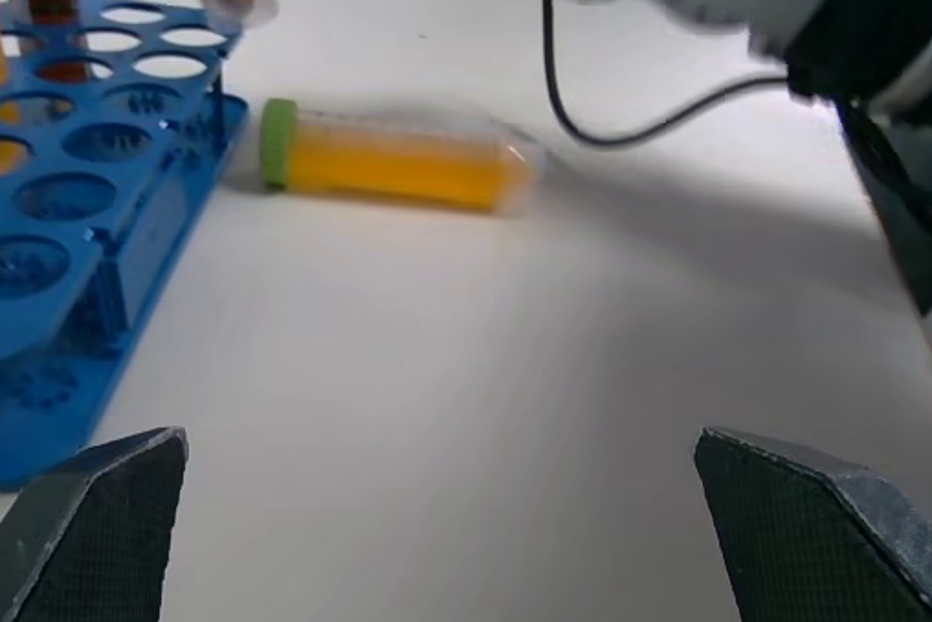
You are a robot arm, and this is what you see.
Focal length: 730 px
Please check if the yellow test tube at pixel (318, 153)'s width goes beyond 6 cm.
Options: No | Yes
-> No
What's the span of the yellow test tube at pixel (318, 153) along its longest direction?
Options: 1.3 cm | 11.4 cm | 2.7 cm | 5.5 cm
-> 11.4 cm
How far into the scene is the yellow test tube at pixel (318, 153), counting from the camera?
Options: 193.0 cm | 55.6 cm | 103.6 cm | 29.8 cm
-> 29.8 cm
